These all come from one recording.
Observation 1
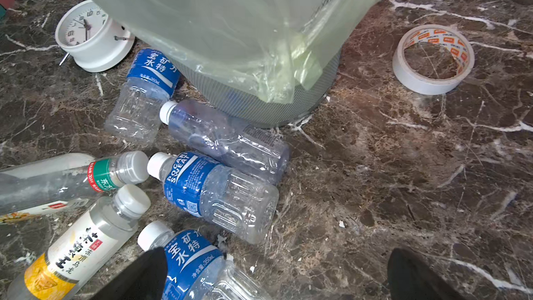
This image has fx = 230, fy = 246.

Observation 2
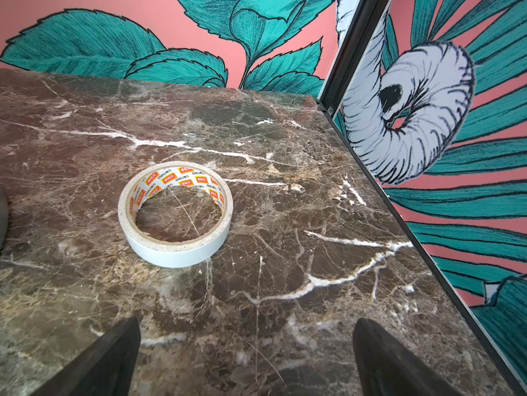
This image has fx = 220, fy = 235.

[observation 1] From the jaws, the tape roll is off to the right as seen in the photo.
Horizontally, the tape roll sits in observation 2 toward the left.
